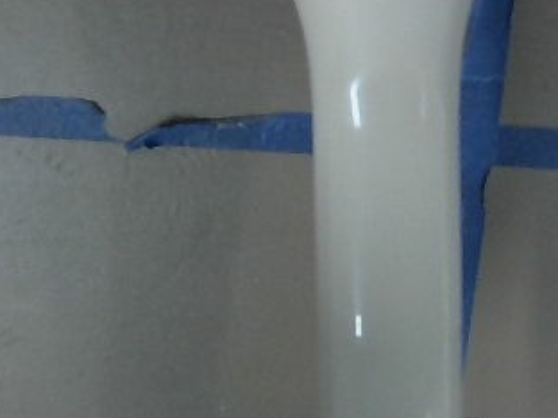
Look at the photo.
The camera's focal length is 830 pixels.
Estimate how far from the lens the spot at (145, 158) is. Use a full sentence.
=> From the viewpoint of this photo, the spot at (145, 158) is 7.6 in away.
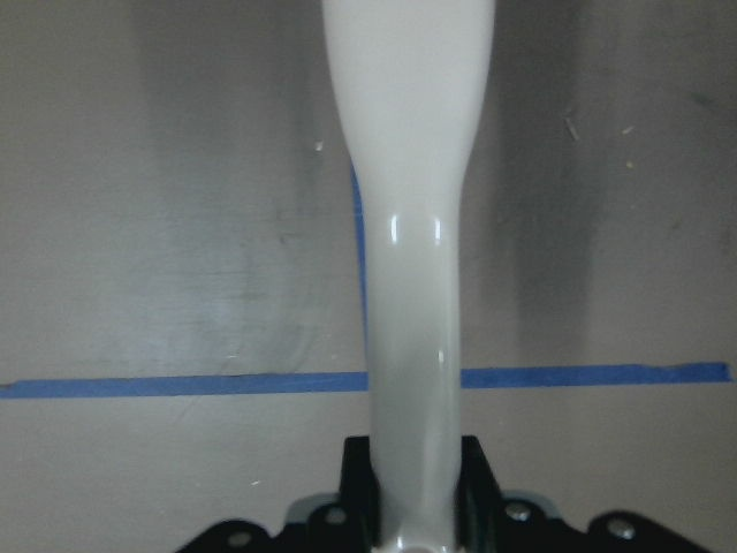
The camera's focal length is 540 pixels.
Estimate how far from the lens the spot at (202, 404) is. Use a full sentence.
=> From the viewpoint of this photo, the spot at (202, 404) is 9.9 in away.
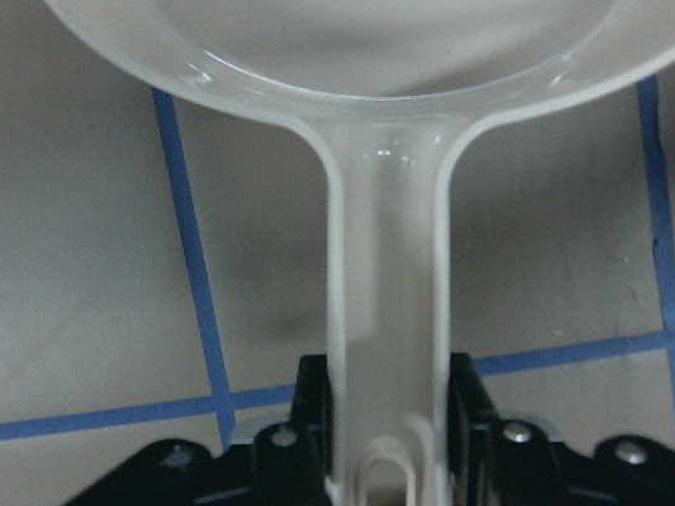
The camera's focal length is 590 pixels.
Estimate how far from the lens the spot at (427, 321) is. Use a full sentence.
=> From the viewpoint of this photo, the spot at (427, 321) is 6.1 in away.
